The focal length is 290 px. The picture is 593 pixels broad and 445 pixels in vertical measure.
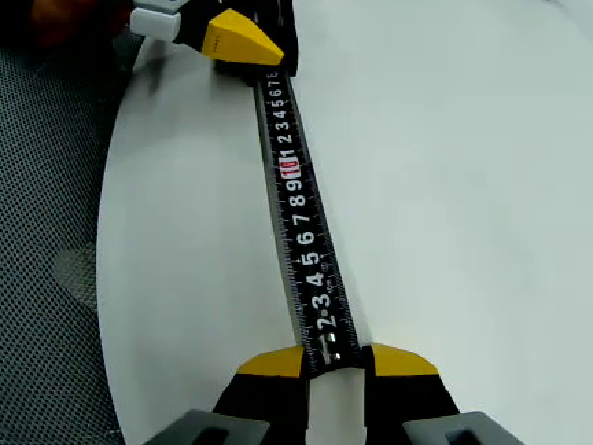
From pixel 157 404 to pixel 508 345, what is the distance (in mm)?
192

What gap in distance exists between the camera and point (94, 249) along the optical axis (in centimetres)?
16.3

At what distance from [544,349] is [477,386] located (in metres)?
0.047

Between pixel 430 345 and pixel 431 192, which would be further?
pixel 431 192

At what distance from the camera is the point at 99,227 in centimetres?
16.8

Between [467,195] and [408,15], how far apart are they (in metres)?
0.184

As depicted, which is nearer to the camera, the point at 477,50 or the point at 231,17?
the point at 231,17

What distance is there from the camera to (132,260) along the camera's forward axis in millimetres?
156

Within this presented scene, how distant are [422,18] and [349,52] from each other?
0.309 ft

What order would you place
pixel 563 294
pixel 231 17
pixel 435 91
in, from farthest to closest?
pixel 435 91, pixel 231 17, pixel 563 294

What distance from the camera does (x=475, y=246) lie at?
0.132m

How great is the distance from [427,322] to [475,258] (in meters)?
0.042

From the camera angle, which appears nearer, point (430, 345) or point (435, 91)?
point (430, 345)

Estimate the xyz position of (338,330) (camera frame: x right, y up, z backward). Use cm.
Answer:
(1.6, -4.4, -11.2)

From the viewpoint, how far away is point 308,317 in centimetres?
11.5

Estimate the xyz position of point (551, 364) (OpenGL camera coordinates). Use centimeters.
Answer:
(13.8, -8.6, -10.1)

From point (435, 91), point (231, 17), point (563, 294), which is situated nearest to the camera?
point (563, 294)

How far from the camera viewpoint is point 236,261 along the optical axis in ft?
0.483

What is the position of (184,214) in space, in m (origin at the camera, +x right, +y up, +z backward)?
(-0.065, 0.004, -0.161)

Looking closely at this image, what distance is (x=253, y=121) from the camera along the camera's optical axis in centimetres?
17.6

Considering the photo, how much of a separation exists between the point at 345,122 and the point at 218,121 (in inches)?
3.26

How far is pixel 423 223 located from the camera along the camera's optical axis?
14.0cm

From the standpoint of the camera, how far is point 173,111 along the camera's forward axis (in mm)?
191
